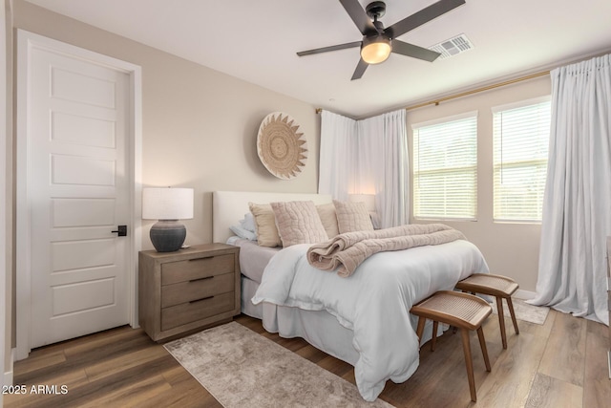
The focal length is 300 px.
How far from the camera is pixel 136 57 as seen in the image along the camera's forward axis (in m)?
2.67

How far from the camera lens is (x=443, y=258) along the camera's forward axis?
7.10 feet

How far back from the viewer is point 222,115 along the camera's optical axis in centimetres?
331

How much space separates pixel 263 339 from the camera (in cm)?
232

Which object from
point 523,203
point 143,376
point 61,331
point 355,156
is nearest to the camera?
point 143,376

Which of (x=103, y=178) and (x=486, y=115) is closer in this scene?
(x=103, y=178)

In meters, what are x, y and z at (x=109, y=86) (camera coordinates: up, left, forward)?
(1.02, 1.70, 2.57)

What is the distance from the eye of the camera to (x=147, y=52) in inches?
108

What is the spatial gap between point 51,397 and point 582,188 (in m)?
4.48

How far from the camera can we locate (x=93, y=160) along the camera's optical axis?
246cm

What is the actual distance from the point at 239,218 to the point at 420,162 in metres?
2.69

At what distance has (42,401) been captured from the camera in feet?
5.30

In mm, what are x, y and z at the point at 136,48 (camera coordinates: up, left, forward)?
(1414, 1531, 2686)

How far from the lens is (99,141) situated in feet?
8.23

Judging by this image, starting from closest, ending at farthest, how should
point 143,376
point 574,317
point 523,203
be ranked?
point 143,376 < point 574,317 < point 523,203

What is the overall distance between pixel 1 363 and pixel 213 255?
1.49 meters

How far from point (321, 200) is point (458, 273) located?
224 centimetres

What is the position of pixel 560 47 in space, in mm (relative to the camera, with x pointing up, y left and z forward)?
(1479, -2412, 2793)

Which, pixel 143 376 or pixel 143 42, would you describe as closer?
pixel 143 376

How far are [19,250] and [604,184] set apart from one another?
4.92 metres

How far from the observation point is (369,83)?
3594 millimetres

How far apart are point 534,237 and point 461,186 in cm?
97

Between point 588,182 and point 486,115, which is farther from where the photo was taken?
point 486,115
